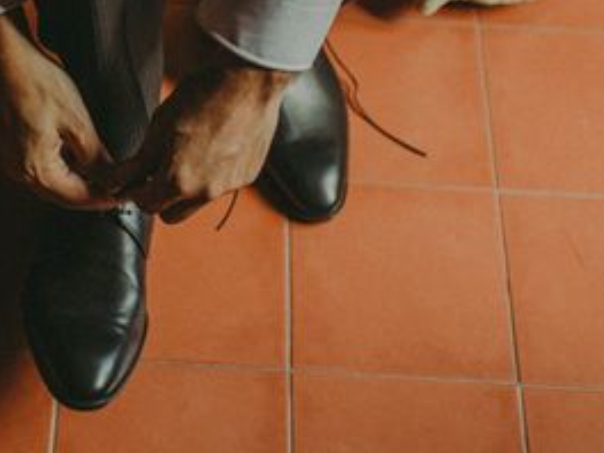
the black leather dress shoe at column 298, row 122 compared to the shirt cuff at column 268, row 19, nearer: The shirt cuff.
